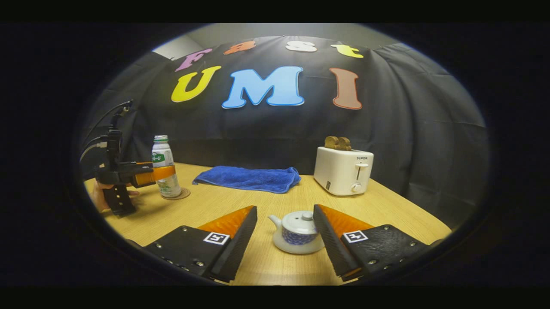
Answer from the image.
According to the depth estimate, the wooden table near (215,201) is 10.6 inches from the camera.
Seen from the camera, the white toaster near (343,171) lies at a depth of 12.3 inches.
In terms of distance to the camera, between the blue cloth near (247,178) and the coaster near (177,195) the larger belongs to the blue cloth.
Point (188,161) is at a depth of 23.6 inches.
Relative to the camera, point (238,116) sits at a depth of 19.5 inches.
